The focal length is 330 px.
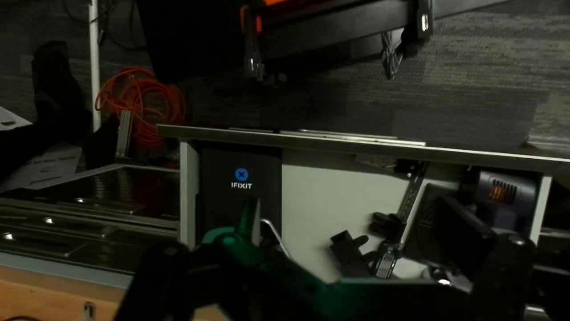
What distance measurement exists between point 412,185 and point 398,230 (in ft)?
0.235

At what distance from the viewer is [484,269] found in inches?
3.71

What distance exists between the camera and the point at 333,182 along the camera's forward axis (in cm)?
53.0

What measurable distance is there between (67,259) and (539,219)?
0.729m

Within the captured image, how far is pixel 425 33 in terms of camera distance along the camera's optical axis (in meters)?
0.384

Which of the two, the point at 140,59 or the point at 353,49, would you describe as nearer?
the point at 353,49

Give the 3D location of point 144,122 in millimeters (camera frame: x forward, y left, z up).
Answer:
(1363, 591, 168)

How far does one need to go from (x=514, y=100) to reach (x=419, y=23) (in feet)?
3.231

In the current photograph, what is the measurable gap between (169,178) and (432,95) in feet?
3.243

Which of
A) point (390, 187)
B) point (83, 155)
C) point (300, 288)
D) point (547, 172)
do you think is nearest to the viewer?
point (300, 288)

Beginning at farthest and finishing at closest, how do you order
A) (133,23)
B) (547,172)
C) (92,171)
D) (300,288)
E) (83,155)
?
(83,155) > (133,23) > (92,171) > (547,172) > (300,288)

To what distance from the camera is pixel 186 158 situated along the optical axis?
0.522 metres

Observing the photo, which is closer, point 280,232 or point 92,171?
point 280,232

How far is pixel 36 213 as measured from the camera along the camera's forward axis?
752 mm

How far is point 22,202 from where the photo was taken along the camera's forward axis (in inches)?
30.97

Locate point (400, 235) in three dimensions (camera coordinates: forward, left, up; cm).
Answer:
(50.3, -17.5, -11.2)

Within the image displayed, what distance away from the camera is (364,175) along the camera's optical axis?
519 millimetres

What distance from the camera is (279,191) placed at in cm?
52.9

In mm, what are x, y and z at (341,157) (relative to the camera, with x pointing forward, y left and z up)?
(520, -88, 9)

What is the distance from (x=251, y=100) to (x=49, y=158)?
3.058 ft

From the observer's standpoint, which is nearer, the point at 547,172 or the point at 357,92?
the point at 547,172

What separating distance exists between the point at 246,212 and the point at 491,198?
398mm

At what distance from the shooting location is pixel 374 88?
3.977 feet
